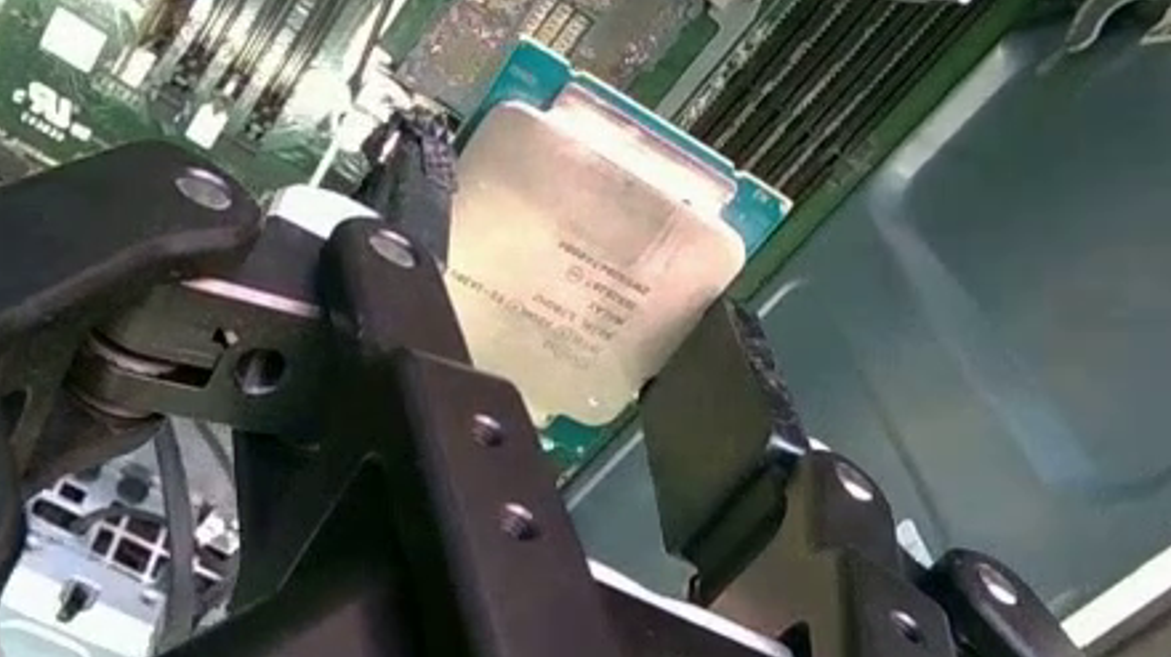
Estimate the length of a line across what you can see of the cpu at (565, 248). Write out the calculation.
Physical size ≈ 4.2 cm
Edges: (458, 180), (691, 329)
Apparent size = √((691 - 458)² + (329 - 180)²) = 277 px
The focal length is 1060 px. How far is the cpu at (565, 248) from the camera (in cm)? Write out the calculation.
Depth = focal length · physical size / apparent size = 1060 · 4.2 / 277 = 16.1 cm
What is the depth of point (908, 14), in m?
0.252
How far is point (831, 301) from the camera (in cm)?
26.7
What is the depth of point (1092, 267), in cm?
20.1
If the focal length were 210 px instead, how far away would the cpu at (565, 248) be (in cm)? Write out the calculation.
Depth = focal length · physical size / apparent size = 210 · 4.2 / 277 = 3.2 cm
